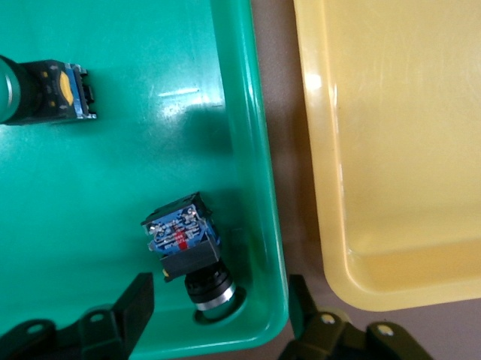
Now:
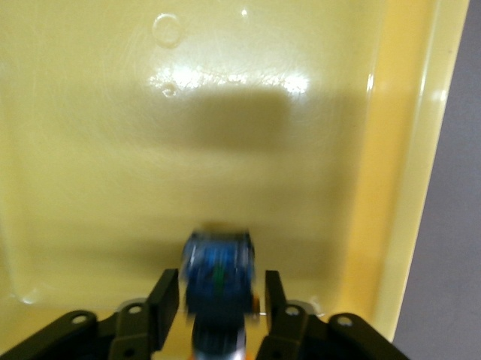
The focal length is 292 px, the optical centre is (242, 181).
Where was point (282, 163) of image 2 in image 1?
out of view
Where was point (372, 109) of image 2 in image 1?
out of view
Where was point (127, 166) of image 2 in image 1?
[466, 95]
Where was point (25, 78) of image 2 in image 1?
[378, 28]
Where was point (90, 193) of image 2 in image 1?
[429, 129]
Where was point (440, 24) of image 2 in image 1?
out of view
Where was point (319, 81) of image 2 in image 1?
out of view
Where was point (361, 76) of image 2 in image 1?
out of view
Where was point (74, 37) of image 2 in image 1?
out of view
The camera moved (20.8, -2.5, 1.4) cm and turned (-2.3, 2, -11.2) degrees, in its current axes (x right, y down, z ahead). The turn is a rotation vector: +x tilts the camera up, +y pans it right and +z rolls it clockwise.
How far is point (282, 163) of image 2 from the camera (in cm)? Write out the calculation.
Same point in image 1: out of view, so can't triangulate
Depth by eye: about 16.7 cm
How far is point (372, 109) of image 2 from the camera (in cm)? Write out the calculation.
Same point in image 1: out of view, so can't triangulate
Depth by eye: about 15.6 cm
